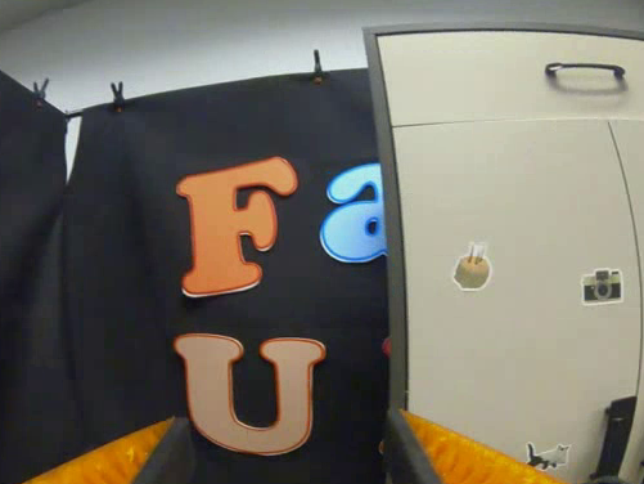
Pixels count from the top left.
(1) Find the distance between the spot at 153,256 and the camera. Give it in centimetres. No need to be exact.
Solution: 88 cm
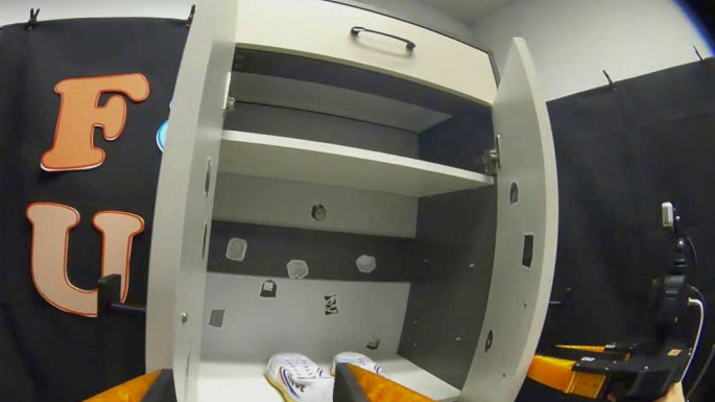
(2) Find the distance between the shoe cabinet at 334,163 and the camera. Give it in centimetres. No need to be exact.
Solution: 56 cm
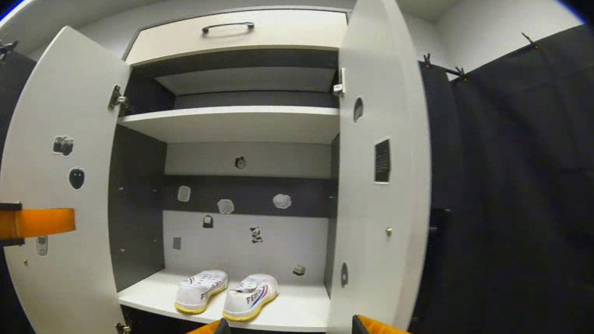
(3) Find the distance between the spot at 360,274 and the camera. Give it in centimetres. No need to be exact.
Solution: 24 cm
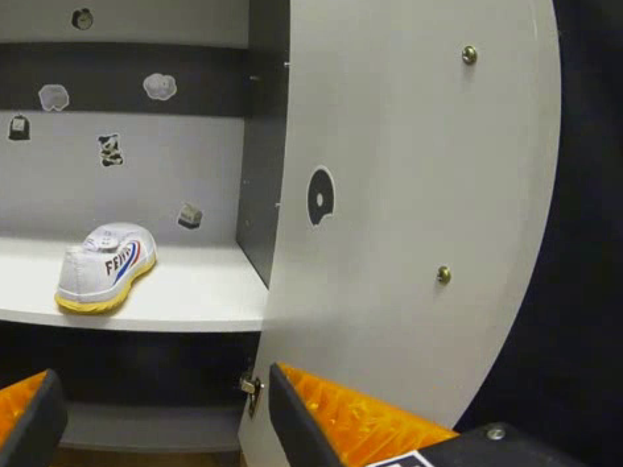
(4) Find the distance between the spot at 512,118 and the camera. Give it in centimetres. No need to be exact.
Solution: 14 cm
